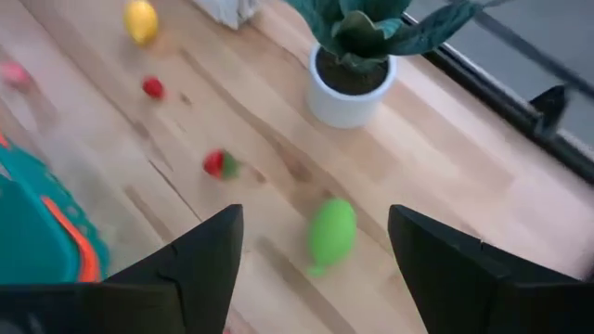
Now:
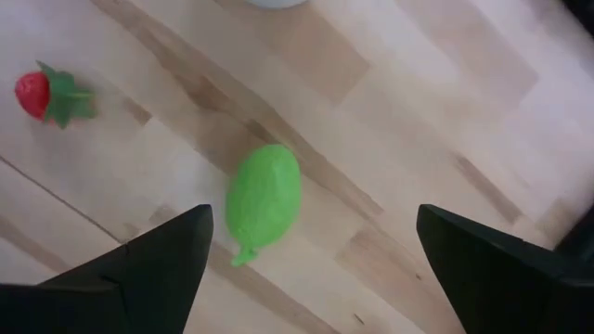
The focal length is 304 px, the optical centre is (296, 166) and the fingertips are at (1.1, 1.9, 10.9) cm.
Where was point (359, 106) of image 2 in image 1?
[392, 185]
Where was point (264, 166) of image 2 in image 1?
[331, 212]
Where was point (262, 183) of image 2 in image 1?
[328, 222]
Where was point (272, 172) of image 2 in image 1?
[335, 215]
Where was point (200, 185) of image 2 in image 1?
[288, 224]
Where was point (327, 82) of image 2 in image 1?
[372, 169]
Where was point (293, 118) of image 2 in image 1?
[351, 189]
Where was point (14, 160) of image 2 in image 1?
[187, 198]
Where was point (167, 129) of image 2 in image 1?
[275, 189]
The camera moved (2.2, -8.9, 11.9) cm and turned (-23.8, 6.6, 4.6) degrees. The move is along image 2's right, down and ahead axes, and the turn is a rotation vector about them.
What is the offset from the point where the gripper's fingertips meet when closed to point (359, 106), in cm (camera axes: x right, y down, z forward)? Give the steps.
Match in image 1: (392, 185)
Lens distortion: small
With the camera's turn undone = (392, 185) rotated by (23.8, -6.6, -4.6) degrees = (355, 48)
Parallax in y = 48 − 106 = -58 px
Pixels from centre = 48 − 166 = -118 px
Depth = (focal length × move down − pixels from centre × move ahead) / parallax = (304 × (-8.9) − (-118) × 11.9) / (-58) = (-2705.6 − (-1404.2)) / (-58) = -1301.4 / (-58) = 22.4 cm
Right of the camera = (x − centre x) × depth / focal length = (359 − 296) × 22.4 / 304 = 4.6 cm
Down from the camera = (y − centre y) × depth / focal length = (106 − 166) × 22.4 / 304 = -4.4 cm
Offset = (right, down, depth) − fingertips = (4.6, -4.4, 22.4) − (1.1, 1.9, 10.9) = (3.5, -6.3, 11.5) cm
Between the fingers? no
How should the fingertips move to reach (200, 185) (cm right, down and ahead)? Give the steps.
Match in image 1: (288, 224)
Lens distortion: small
With the camera's turn undone = (288, 224) rotated by (23.8, -6.6, -4.6) degrees = (252, 98)
Parallax in y = 98 − 185 = -87 px
Pixels from centre = 98 − 166 = -68 px
Depth = (focal length × move down − pixels from centre × move ahead) / parallax = (304 × (-8.9) − (-68) × 11.9) / (-87) = (-2705.6 − (-809.2)) / (-87) = -1896.4 / (-87) = 21.8 cm
Right of the camera = (x − centre x) × depth / focal length = (200 − 296) × 21.8 / 304 = -6.9 cm
Down from the camera = (y − centre y) × depth / focal length = (185 − 166) × 21.8 / 304 = 1.4 cm
Offset = (right, down, depth) − fingertips = (-6.9, 1.4, 21.8) − (1.1, 1.9, 10.9) = (-8.0, -0.5, 10.9) cm
Between the fingers? no
